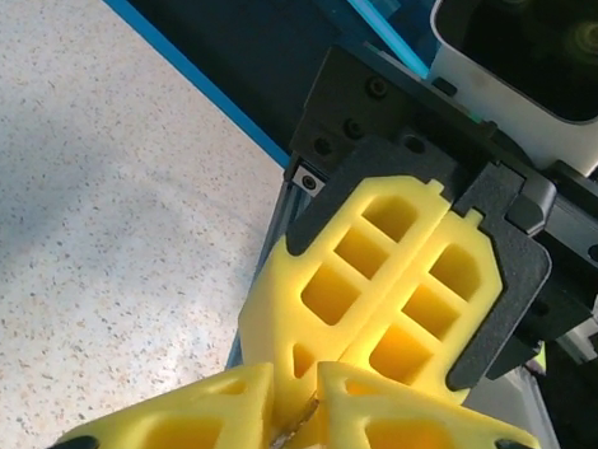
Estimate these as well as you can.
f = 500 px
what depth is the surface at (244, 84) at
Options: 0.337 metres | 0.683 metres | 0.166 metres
0.683 metres
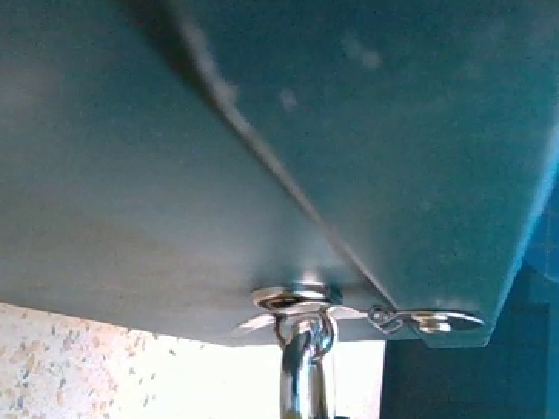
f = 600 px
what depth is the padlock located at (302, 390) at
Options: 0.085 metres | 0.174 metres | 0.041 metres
0.085 metres
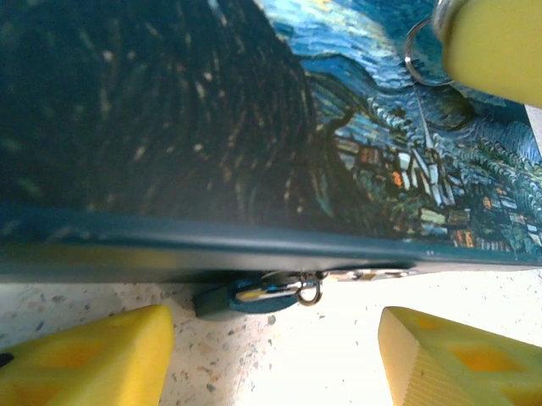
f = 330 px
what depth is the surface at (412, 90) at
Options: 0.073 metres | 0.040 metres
0.073 metres
